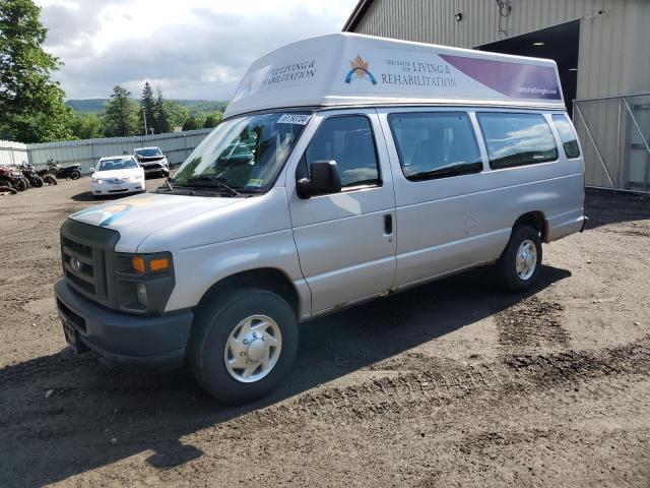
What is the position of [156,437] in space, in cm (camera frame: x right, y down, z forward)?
(-110, 127, 356)

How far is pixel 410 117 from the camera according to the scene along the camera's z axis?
16.1 feet

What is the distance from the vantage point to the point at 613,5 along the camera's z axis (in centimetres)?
1336

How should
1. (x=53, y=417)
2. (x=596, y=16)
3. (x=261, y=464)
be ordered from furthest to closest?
(x=596, y=16) → (x=53, y=417) → (x=261, y=464)

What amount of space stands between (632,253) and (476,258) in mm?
3713

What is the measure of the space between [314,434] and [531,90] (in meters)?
4.92

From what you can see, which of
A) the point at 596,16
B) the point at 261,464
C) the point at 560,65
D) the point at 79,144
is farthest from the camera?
the point at 79,144

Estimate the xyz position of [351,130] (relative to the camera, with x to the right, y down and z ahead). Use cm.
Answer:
(22, -93, 446)

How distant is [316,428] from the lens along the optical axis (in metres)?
3.59

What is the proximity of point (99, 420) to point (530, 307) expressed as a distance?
4283 mm

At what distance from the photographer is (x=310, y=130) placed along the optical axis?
4.16 meters

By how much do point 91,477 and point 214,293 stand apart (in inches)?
52.4

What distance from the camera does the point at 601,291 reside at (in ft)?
20.4

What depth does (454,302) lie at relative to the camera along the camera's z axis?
19.7 ft

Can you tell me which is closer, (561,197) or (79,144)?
(561,197)

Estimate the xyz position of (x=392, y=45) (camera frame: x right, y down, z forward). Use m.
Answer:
(0.61, -1.80, 4.91)

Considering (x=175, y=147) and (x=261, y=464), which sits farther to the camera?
(x=175, y=147)

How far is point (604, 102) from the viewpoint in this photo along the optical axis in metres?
14.0

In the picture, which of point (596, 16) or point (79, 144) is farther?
point (79, 144)

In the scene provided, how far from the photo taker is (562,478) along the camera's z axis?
9.77ft

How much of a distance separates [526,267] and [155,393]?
14.0 feet

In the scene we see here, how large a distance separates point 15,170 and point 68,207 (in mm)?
10714

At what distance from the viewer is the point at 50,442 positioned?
3.55 meters
